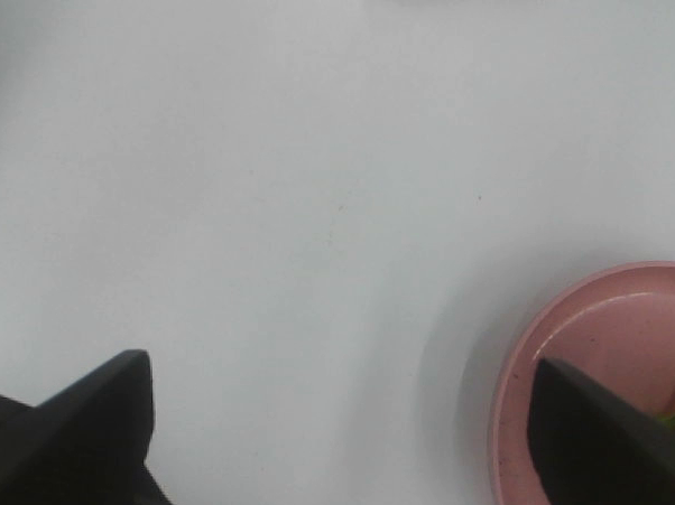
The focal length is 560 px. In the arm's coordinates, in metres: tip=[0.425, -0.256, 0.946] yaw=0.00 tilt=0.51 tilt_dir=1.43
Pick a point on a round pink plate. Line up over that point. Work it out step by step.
Round pink plate: pixel (628, 325)
Going straight down, the gripper lands at: (311, 352)
Offset right in the image ~ 0.174 m
Offset up in the image ~ 0.016 m
Image right, in the arm's axes = (cos(yaw), sin(yaw)) = (cos(0.00), sin(0.00)) = (1.000, 0.000)
Image up, in the arm's axes = (-sin(yaw), cos(yaw)) = (0.000, 1.000)
Move = offset right * image right + offset up * image up = 0.174 * (1.000, 0.000) + 0.016 * (0.000, 1.000) = (0.174, 0.016) m
Goal = tip + move = (0.425, -0.256) + (0.174, 0.016) = (0.599, -0.240) m
Length of the move = sqrt(0.174**2 + 0.016**2) = 0.175 m
Lined up already (within 0.02 m)? 0.175 >= 0.02, so no
